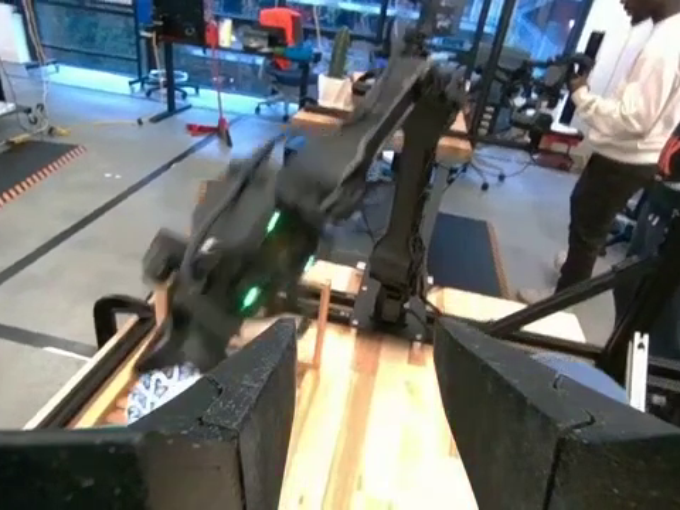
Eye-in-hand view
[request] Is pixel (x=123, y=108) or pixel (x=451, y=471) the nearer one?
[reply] pixel (x=451, y=471)
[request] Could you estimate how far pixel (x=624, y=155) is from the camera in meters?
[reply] about 1.82 metres
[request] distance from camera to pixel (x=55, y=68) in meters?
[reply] about 4.86 metres
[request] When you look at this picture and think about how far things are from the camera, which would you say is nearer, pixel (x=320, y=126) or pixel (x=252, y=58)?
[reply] pixel (x=320, y=126)
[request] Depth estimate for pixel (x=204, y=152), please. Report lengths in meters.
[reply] about 3.88 metres
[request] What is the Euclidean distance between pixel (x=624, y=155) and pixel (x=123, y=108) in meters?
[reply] about 4.47 metres
